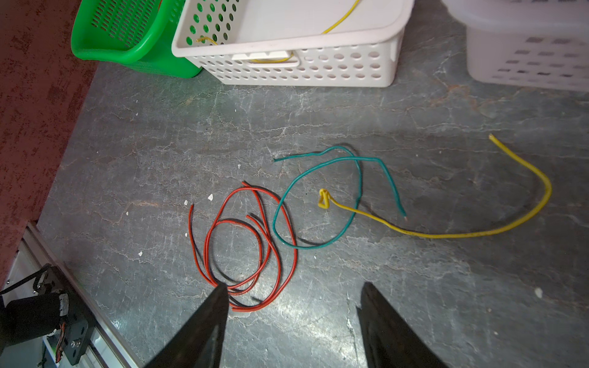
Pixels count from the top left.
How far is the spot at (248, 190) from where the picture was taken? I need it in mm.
Somewhere near 265 millimetres.
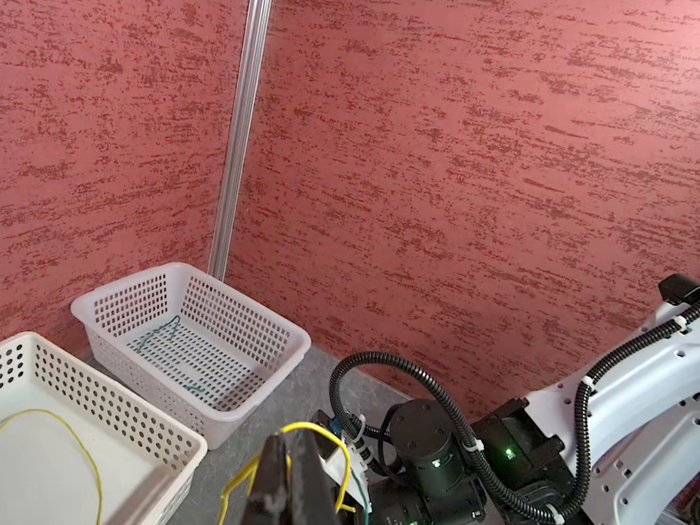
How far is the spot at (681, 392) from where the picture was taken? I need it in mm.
Somewhere near 434 millimetres.
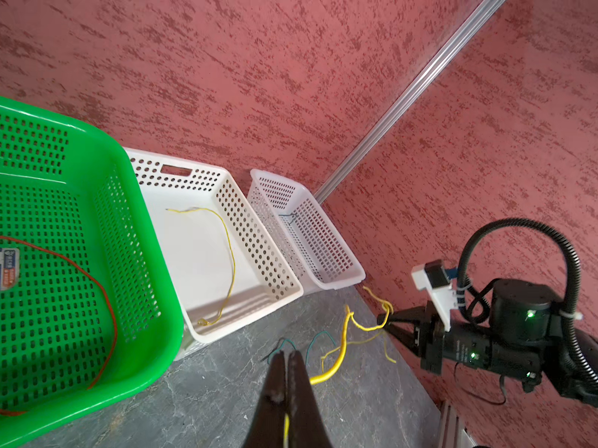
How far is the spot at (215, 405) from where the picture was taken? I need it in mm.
Somewhere near 337 millimetres.
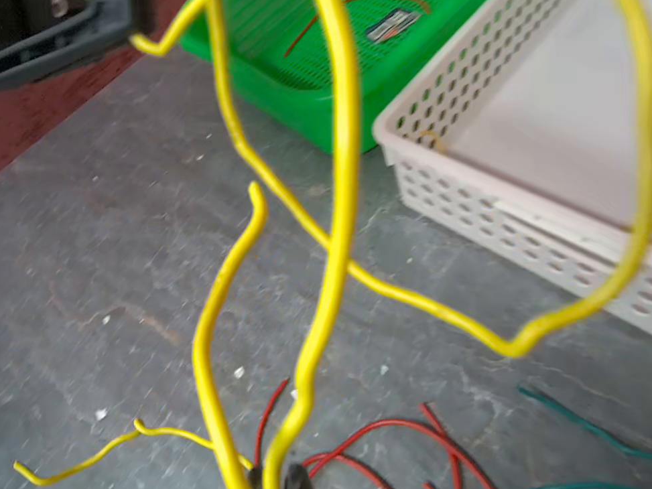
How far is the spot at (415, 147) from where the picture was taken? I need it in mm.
Somewhere near 290 millimetres.
